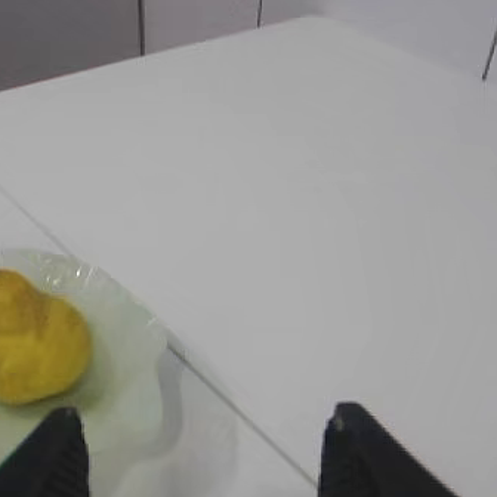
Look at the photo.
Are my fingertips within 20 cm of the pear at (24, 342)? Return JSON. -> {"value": false}
